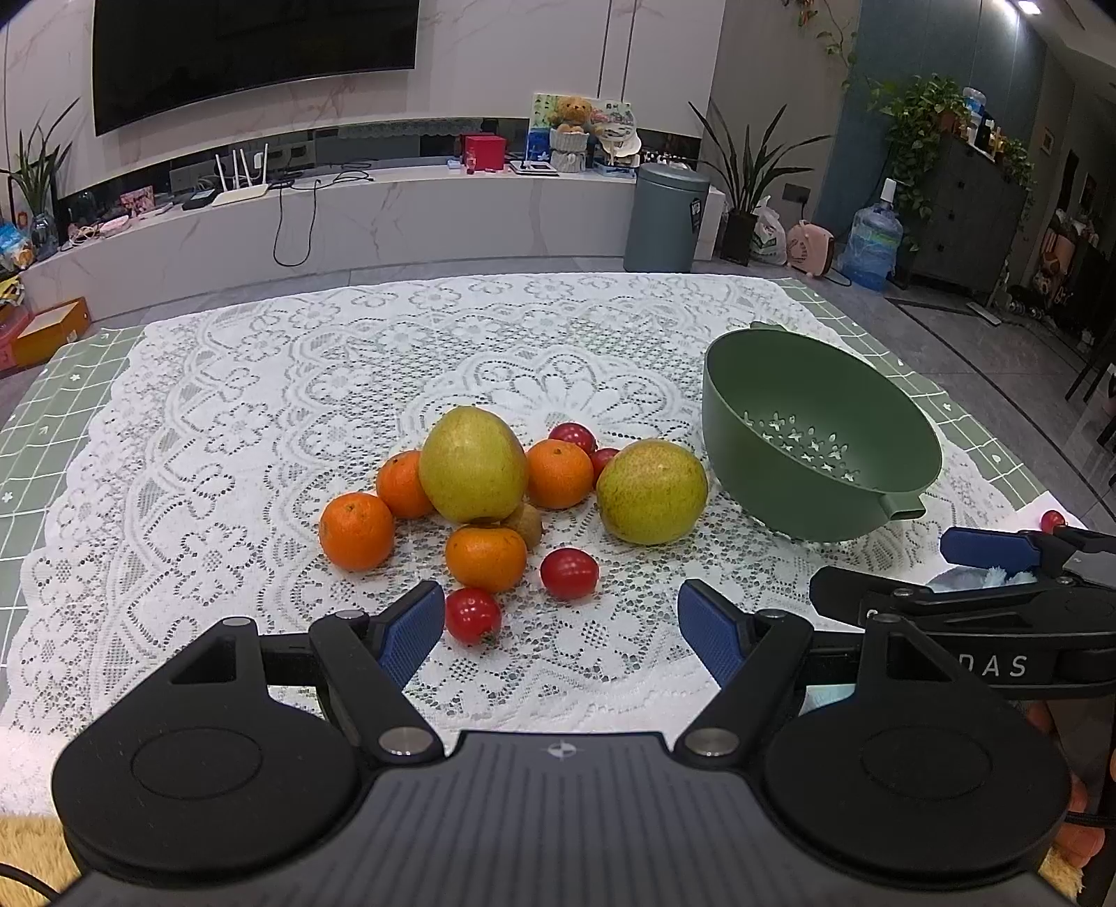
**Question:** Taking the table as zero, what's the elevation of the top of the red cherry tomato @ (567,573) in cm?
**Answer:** 2.2 cm

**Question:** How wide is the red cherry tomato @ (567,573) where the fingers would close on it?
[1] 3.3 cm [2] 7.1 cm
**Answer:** [1] 3.3 cm

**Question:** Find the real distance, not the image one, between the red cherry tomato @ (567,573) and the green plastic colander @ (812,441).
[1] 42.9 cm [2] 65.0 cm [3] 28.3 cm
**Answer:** [3] 28.3 cm

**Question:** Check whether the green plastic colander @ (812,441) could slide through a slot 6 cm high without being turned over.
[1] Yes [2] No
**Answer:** [2] No

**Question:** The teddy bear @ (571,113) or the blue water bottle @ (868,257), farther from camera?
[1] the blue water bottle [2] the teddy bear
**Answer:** [1] the blue water bottle

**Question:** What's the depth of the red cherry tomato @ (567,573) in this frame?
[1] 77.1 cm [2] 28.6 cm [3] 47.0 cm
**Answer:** [2] 28.6 cm

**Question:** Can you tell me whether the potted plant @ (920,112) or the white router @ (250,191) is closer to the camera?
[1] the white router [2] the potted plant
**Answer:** [1] the white router

